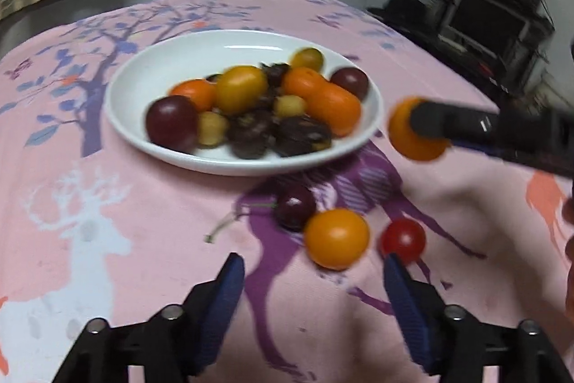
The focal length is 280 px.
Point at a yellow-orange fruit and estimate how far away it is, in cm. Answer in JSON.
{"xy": [336, 238], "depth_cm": 14.3}
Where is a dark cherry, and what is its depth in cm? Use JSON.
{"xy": [295, 207], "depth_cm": 15.9}
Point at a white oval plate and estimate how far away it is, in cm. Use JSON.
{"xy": [147, 74], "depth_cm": 22.8}
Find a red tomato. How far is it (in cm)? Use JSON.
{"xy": [404, 239], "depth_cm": 15.6}
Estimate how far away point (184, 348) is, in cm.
6.2
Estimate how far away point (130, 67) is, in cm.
20.9
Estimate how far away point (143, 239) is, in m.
0.142
